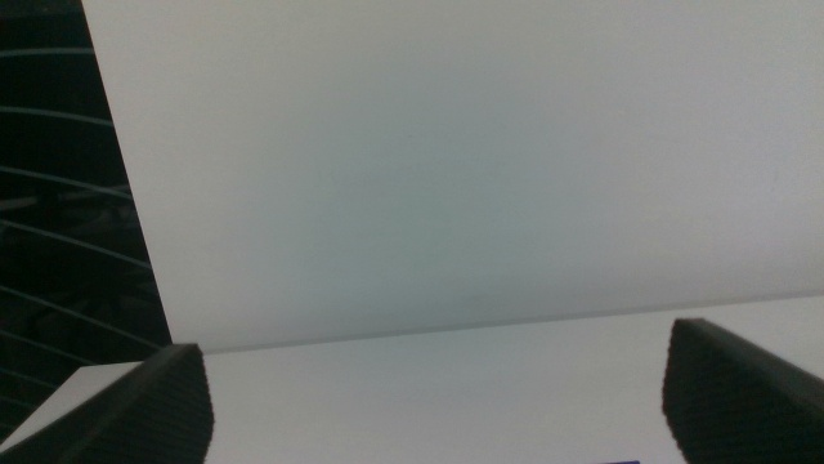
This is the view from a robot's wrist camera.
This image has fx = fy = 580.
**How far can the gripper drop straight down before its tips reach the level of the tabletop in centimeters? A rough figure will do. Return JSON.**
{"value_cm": 24}

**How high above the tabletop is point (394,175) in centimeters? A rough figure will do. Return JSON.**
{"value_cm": 16}

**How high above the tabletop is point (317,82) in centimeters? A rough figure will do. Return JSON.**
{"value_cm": 27}

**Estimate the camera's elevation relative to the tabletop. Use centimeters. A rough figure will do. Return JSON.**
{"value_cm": 30}

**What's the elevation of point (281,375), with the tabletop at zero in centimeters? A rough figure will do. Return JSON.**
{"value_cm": 0}

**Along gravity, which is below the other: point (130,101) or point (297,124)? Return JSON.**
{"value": "point (297,124)"}

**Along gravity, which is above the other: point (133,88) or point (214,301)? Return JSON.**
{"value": "point (133,88)"}

